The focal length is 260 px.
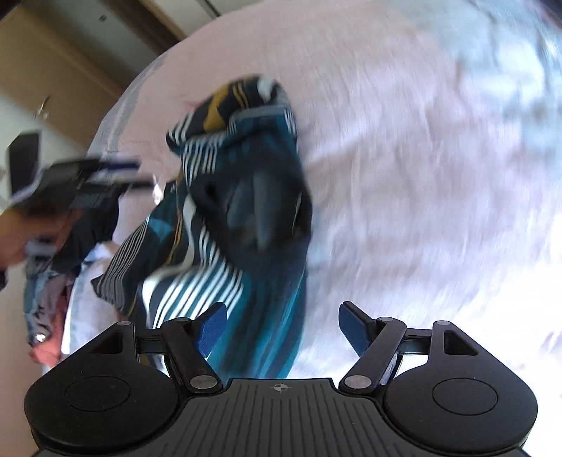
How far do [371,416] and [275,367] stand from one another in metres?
0.212

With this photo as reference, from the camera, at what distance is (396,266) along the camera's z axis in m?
0.237

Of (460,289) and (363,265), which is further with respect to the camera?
(363,265)

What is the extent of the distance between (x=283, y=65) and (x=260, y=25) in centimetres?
33.4

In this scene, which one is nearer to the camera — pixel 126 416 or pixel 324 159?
pixel 126 416

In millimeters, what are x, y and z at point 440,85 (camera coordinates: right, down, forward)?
(229, -230, 282)

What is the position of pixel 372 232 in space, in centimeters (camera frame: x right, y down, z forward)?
(9.1, -1.1, 26.0)

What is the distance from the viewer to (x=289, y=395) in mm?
53

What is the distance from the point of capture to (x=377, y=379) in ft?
0.189

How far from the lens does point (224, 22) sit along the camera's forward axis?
29.02 inches

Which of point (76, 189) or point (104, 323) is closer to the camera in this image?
point (76, 189)

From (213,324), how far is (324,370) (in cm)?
16.9

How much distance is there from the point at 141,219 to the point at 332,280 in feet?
1.284

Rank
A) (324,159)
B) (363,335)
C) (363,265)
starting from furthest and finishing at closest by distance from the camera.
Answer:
(324,159) → (363,265) → (363,335)

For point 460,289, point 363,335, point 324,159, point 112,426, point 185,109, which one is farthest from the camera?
point 185,109

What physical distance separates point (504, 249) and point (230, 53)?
0.749 metres

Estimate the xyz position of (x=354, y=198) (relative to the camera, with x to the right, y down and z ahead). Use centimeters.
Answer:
(7.9, -5.0, 28.4)

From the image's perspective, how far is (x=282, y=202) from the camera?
0.932ft

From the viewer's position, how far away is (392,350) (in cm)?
7.1

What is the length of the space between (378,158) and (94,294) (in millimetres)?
593

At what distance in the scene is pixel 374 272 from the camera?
0.800 feet

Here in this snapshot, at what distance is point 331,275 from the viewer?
10.35 inches

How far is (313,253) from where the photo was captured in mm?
281
